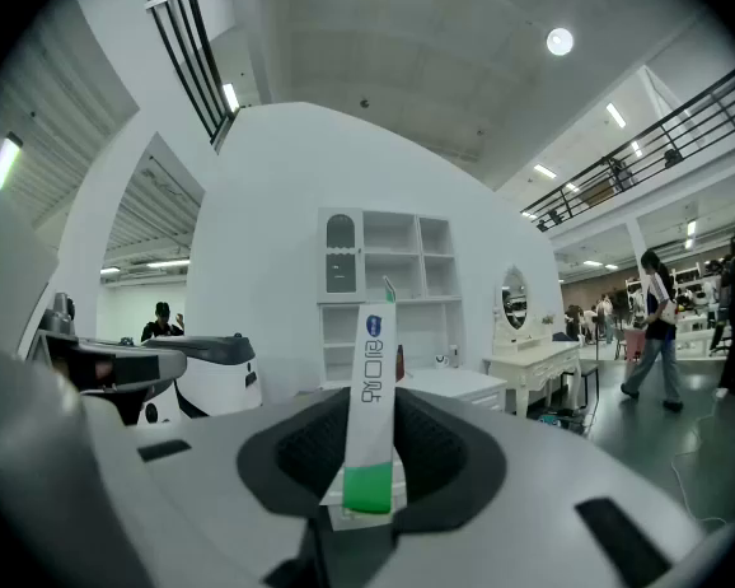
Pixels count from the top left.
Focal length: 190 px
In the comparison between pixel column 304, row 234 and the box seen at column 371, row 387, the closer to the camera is the box seen at column 371, row 387.
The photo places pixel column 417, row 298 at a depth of 1.26 m.
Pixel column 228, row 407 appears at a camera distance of 0.73 m.
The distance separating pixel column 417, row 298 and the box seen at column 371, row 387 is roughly 1.21 m.
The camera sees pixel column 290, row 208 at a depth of 1.48 m.
